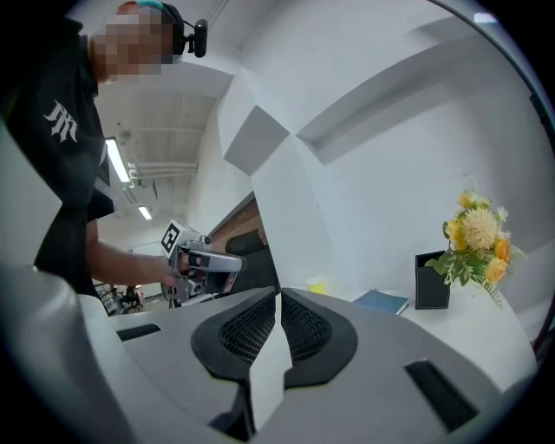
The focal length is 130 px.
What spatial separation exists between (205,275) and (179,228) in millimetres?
107

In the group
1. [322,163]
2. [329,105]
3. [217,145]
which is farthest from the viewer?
[217,145]

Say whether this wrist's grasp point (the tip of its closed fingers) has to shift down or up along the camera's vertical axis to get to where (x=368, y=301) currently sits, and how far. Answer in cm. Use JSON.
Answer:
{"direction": "down", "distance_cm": 19.5}

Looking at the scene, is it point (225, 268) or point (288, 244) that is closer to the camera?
point (225, 268)

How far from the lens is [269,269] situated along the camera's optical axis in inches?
35.66

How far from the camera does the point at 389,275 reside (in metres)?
0.46

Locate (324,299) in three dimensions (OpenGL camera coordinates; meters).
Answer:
(0.033, -0.055, -0.083)

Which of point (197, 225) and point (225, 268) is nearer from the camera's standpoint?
point (225, 268)

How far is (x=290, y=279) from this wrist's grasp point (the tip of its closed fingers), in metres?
0.64

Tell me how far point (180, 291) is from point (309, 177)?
0.55 m

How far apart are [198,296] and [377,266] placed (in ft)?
2.24

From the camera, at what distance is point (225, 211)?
1390 millimetres

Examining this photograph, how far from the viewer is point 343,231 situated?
1.915ft

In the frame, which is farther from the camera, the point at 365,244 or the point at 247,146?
the point at 247,146

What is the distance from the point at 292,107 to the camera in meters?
0.52

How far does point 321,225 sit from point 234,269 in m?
0.39

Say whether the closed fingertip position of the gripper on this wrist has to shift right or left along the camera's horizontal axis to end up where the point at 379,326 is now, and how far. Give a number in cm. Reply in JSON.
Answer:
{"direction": "right", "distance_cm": 5.5}

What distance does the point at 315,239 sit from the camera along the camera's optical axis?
53.4 centimetres

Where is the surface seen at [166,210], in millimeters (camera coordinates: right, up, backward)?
(-3998, 440, -3749)

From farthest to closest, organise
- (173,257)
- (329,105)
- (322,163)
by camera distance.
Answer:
(322,163), (329,105), (173,257)

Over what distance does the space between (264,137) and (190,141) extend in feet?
7.48

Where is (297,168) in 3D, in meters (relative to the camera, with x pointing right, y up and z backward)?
(0.081, 0.236, -0.542)

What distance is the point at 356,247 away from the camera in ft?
1.86

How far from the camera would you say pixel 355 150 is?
501mm

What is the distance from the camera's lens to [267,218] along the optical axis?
2.481 feet

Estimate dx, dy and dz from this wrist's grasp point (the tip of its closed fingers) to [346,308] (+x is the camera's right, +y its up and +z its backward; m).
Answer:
(0.047, 0.001, 0.041)

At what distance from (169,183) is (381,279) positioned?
4157mm
